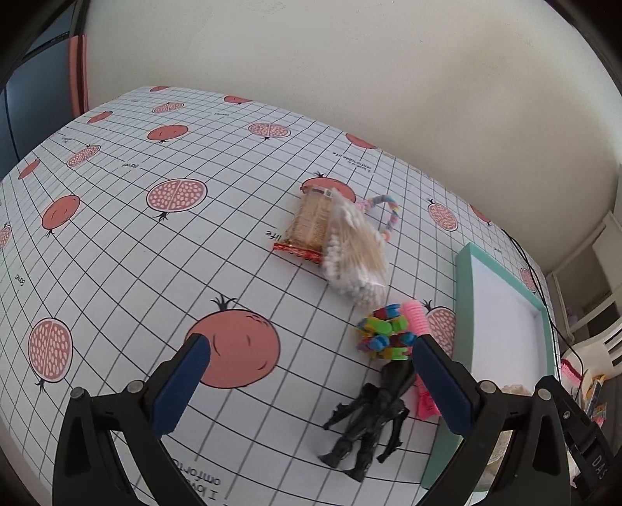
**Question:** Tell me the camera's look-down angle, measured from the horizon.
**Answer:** Roughly 50°

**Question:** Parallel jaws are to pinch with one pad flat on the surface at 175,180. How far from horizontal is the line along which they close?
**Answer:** Roughly 90°

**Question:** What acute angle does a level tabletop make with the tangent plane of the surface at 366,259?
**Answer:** Roughly 15°

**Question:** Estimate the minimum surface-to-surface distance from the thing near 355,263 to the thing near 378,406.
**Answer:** Roughly 5.2 cm

